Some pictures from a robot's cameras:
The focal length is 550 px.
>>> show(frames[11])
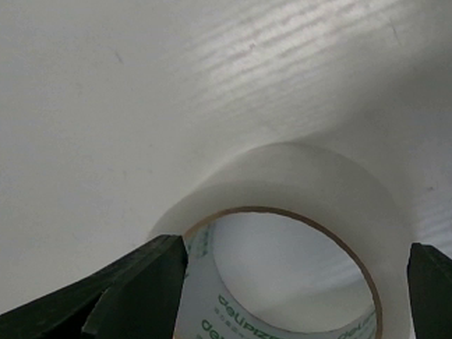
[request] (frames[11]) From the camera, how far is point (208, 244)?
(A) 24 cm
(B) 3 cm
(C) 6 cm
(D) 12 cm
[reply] (A)
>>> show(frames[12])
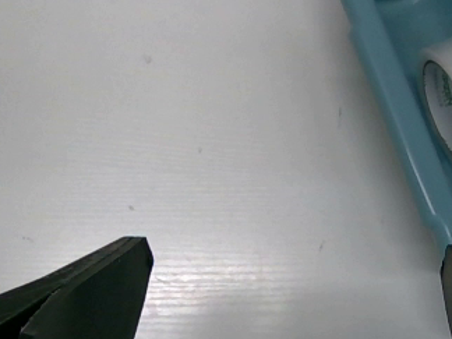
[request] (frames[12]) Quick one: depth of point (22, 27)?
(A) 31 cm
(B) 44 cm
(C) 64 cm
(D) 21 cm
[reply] (B)
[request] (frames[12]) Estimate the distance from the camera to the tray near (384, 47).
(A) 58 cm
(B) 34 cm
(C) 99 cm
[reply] (B)
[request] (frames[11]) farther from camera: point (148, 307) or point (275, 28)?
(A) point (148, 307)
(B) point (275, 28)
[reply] (B)
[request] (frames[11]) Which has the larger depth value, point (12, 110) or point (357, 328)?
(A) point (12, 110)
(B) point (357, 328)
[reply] (A)
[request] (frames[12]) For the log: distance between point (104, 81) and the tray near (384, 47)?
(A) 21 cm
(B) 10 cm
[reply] (A)
